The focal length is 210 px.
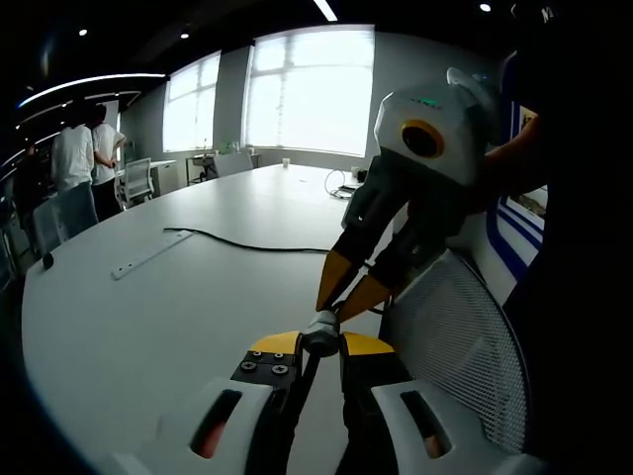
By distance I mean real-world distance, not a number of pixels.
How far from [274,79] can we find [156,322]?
10.028 feet

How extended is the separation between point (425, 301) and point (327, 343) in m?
0.251

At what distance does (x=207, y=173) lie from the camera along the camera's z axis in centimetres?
288.2

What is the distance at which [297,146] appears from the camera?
2.536 m

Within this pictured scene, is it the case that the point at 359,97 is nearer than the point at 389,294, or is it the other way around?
the point at 389,294

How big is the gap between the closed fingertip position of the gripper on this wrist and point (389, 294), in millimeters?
52

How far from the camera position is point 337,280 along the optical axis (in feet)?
0.489

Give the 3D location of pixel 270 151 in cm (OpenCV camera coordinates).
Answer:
(-67.5, -120.0, 264.9)

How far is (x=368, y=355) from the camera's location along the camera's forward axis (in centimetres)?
8.1

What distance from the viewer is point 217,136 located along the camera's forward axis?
278.0 cm

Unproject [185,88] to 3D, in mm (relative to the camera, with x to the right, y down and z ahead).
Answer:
(-2662, -2988, 2683)

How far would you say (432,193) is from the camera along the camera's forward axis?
0.134 meters

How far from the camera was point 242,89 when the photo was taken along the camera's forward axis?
235.0cm

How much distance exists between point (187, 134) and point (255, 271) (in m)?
4.097

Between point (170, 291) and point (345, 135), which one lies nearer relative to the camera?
point (170, 291)

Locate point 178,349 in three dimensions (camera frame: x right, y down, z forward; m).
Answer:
(-0.221, 0.173, 0.238)

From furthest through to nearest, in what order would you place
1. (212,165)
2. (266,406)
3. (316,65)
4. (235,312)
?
(212,165)
(316,65)
(235,312)
(266,406)

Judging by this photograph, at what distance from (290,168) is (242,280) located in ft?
5.247

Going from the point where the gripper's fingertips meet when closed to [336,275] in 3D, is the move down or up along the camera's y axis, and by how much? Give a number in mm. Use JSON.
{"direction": "up", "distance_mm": 32}

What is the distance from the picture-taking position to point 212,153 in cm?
292.7

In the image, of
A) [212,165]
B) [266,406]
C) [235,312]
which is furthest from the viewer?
[212,165]

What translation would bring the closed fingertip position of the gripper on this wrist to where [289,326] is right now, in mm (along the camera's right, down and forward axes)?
(-54, 86, 210)

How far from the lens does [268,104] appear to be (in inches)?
94.31

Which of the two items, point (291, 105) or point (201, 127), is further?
point (201, 127)

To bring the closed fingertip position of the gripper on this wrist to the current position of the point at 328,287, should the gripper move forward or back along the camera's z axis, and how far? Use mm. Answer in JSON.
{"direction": "forward", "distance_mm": 35}

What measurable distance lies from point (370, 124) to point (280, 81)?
4.544 ft

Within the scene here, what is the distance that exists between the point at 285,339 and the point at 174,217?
827 mm
